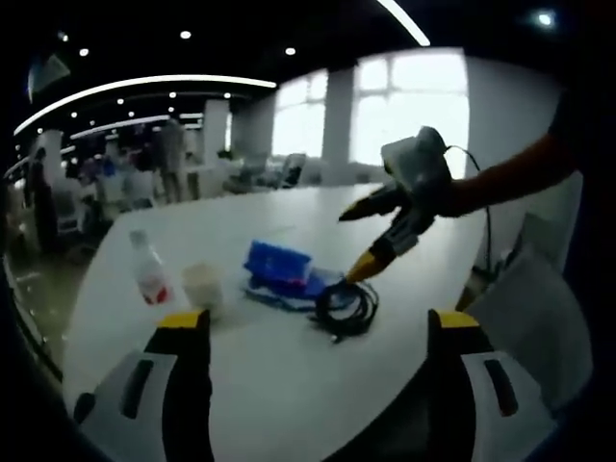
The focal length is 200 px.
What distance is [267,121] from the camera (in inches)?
182.49

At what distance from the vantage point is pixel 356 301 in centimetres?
37.1

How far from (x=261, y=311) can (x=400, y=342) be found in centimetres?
24.3

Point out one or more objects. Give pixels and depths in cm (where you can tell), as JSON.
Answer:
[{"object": "cup", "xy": [202, 287], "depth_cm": 25.3}, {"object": "packet", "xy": [276, 262], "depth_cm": 40.8}, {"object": "cable coil", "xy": [345, 307]}]

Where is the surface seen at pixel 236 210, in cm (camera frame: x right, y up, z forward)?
(-36.0, 7.6, 87.3)

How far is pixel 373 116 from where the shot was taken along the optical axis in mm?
2583

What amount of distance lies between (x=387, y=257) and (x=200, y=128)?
6.257 metres

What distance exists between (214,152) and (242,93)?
6.020ft

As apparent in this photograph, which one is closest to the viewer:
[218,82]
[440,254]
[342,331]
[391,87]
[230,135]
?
[342,331]

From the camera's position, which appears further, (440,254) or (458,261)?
(440,254)

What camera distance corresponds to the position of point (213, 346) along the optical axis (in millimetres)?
237

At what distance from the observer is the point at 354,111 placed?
9.124 ft

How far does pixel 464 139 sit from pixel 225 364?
263.8cm

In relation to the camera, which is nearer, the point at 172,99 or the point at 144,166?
the point at 144,166

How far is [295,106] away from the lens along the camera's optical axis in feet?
12.433

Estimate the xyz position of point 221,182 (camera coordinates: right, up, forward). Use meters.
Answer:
(-1.509, 0.718, 2.977)

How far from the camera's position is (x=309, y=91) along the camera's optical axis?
11.227 ft

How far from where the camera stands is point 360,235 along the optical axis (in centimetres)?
69.4
